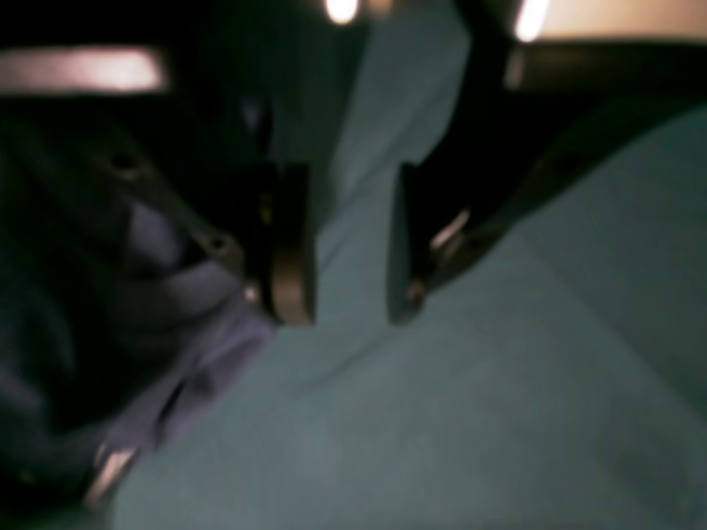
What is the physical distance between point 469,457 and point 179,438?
0.160 meters

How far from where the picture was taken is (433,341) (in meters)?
0.201

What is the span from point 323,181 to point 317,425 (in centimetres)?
13.5

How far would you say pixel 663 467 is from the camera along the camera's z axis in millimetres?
196

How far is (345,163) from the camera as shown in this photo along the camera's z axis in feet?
0.624

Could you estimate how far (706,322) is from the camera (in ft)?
0.611

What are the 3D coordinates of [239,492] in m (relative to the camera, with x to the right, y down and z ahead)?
(-0.064, 0.129, 0.222)

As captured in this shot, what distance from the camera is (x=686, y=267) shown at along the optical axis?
18.4cm

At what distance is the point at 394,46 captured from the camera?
7.08 inches

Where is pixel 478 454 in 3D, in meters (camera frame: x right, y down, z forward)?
(0.065, 0.099, 0.205)

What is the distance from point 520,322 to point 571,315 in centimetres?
2.3

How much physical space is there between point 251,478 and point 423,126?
0.212 m

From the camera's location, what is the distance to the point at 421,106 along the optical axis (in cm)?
18.3

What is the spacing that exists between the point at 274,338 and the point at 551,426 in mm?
149

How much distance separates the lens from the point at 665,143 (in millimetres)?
177

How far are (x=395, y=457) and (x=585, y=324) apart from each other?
0.389ft

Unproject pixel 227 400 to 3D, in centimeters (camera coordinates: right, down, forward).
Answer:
(-7.2, 7.7, 21.6)

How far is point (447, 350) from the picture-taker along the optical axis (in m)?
0.200
